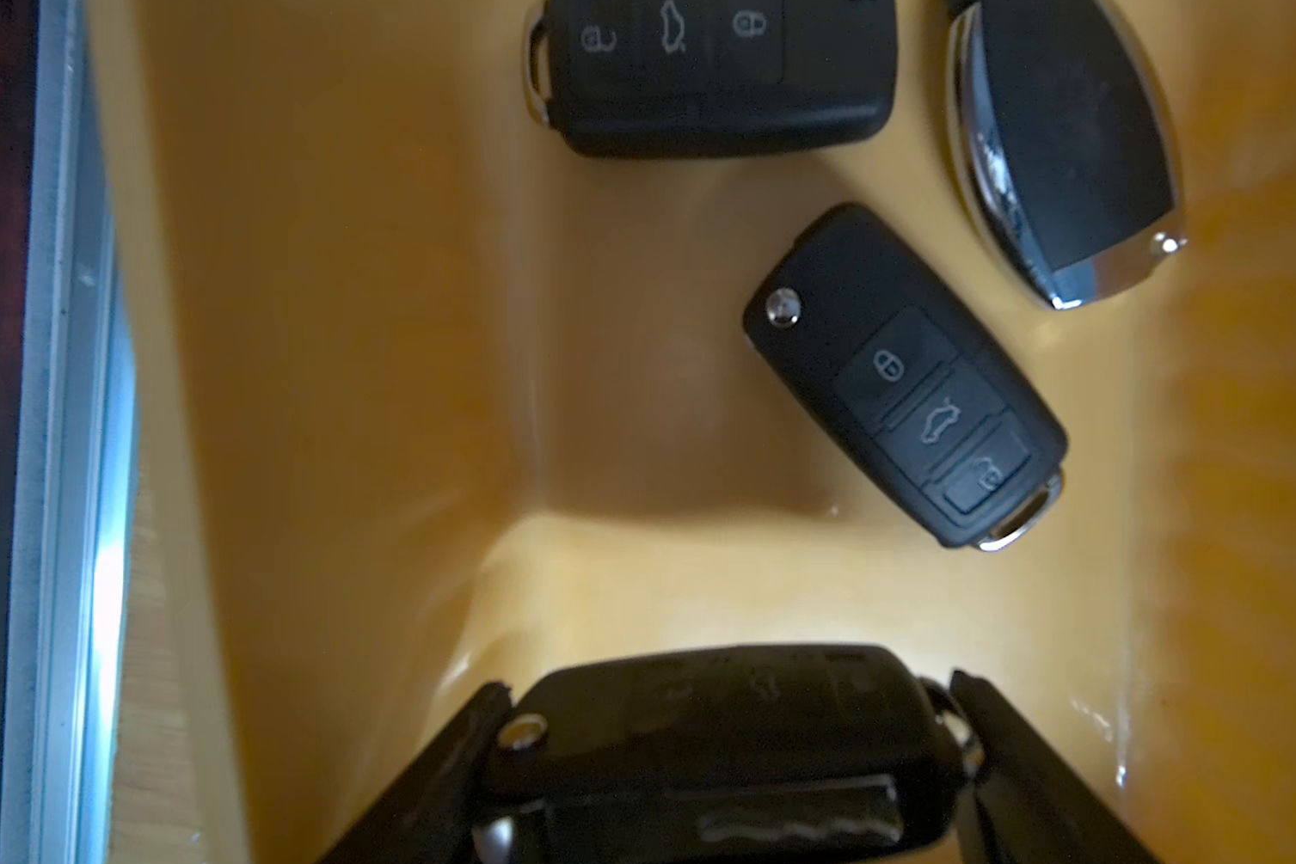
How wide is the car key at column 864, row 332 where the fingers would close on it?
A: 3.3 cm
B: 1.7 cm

A

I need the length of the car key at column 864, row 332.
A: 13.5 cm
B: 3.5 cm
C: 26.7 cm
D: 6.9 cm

D

